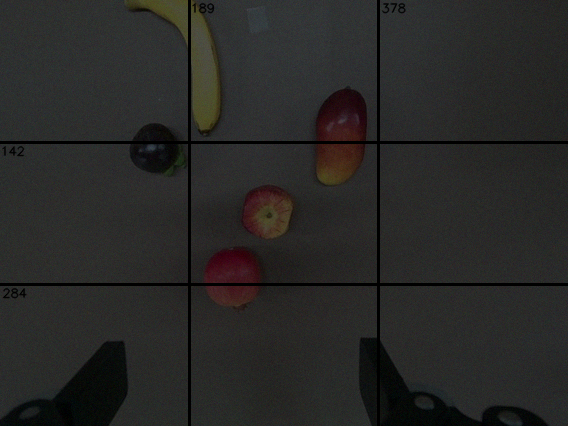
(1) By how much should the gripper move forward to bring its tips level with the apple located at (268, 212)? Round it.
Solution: 33 cm.
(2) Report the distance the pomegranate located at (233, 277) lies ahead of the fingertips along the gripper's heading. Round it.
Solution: 34 cm.
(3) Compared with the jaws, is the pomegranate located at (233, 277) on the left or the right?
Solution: Left.
